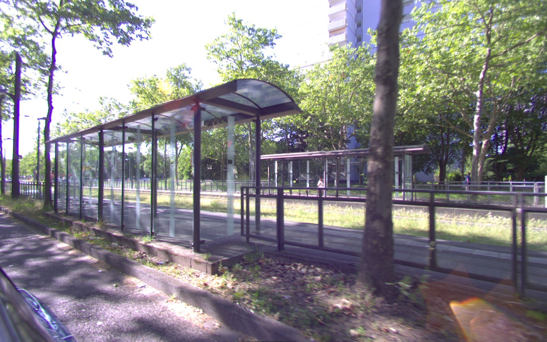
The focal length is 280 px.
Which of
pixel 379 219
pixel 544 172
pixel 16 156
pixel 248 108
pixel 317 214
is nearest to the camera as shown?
pixel 248 108

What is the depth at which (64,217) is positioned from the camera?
871cm

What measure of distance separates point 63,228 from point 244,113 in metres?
5.88

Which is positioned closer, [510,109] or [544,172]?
[510,109]

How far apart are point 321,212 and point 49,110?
11279mm

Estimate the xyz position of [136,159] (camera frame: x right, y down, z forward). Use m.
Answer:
(-2.71, -0.21, 5.78)

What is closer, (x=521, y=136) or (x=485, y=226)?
(x=485, y=226)

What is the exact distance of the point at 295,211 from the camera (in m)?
10.9

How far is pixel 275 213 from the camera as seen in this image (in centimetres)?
1116

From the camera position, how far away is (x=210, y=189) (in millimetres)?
22954

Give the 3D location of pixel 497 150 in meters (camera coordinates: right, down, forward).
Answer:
(22.46, -1.90, 27.92)

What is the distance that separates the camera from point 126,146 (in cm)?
625

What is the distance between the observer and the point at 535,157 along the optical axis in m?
25.5

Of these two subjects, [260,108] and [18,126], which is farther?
[18,126]

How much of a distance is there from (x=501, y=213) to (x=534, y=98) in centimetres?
2449

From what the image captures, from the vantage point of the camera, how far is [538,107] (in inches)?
990

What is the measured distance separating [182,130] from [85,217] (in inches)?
155

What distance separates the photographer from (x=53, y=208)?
1099cm

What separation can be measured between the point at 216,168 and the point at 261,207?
53.0m

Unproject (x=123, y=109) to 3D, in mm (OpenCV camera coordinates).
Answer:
(-18381, -7443, 35915)

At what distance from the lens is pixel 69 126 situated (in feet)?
144

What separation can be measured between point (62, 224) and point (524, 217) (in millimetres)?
10099

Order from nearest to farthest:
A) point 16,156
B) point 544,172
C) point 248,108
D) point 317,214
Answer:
point 248,108 < point 317,214 < point 16,156 < point 544,172
